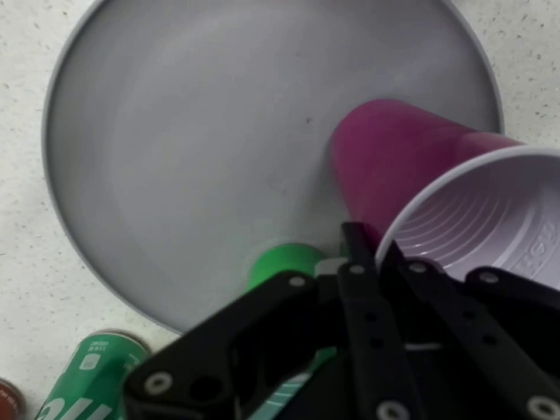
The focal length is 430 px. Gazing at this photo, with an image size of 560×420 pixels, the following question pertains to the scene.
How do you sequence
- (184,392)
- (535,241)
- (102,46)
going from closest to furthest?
(184,392) → (535,241) → (102,46)

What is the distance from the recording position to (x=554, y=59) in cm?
23.4

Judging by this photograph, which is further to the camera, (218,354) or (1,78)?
(1,78)

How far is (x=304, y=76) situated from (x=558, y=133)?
0.520 ft

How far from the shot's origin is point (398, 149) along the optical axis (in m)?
0.16

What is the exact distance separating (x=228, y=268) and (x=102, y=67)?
0.481ft

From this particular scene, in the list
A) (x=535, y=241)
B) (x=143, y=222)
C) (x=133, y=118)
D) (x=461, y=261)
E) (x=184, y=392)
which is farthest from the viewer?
(x=143, y=222)

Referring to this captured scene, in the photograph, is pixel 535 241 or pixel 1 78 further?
pixel 1 78

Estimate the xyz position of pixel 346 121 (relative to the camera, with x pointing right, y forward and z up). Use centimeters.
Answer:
(3.7, 23.7, 4.9)

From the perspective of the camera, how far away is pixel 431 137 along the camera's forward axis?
0.494 ft

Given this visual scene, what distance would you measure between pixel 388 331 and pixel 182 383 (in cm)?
4.3

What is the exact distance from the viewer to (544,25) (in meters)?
0.23

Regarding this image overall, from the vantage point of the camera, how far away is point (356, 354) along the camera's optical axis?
84mm

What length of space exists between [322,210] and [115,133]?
0.435 feet

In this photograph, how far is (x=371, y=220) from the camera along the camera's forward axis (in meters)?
0.15

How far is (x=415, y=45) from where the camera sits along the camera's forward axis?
0.22m

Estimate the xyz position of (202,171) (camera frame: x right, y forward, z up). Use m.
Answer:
(-0.047, 0.259, 0.023)

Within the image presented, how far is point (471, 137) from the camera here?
0.14 m

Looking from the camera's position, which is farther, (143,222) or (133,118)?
(143,222)

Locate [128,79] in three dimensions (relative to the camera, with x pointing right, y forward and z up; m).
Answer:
(-0.082, 0.230, 0.070)

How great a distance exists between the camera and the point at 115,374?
0.963ft

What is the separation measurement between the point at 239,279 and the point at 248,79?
0.14m
